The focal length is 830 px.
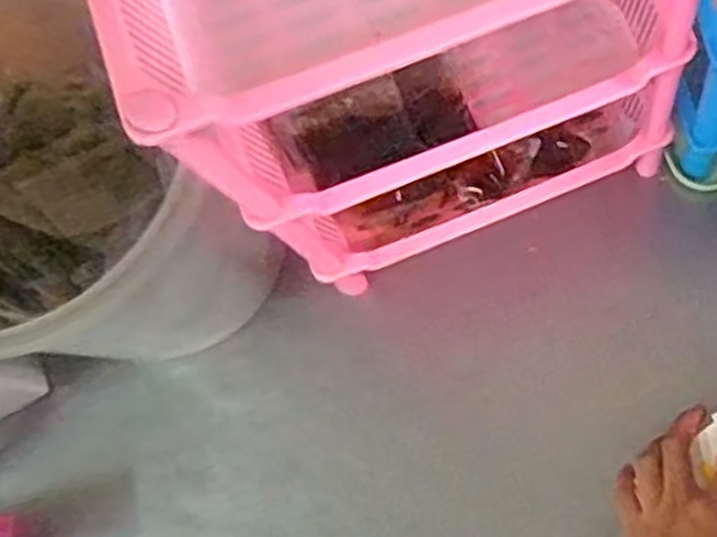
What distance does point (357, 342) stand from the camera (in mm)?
713

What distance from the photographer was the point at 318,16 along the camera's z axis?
46.8cm

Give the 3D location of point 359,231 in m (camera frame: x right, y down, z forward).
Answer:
(0.005, -0.031, 0.725)

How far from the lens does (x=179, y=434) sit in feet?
2.399

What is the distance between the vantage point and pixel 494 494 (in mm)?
660

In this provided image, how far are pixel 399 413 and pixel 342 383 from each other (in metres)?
0.054

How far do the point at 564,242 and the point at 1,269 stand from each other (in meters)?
0.422

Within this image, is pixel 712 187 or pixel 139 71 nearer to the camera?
pixel 139 71

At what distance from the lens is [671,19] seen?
0.486m

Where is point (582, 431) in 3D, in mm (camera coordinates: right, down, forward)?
(182, 133, 659)

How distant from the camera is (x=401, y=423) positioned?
0.692 meters

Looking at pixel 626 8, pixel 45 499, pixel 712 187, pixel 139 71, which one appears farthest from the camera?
pixel 45 499

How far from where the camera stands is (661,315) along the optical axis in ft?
2.195

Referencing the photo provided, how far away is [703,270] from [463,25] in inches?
14.68

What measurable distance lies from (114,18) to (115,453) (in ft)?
1.357

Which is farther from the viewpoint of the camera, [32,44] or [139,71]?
[32,44]

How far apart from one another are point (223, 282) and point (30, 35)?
0.250 m

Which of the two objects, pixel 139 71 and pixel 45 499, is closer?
pixel 139 71

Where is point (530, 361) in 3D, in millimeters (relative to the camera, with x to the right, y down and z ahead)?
(143, 77, 680)

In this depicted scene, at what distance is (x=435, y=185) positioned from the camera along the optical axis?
691 mm

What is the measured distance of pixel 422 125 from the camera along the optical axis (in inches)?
22.49

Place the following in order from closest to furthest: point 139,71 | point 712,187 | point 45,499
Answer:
point 139,71, point 712,187, point 45,499

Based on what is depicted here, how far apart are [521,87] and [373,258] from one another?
0.588 feet
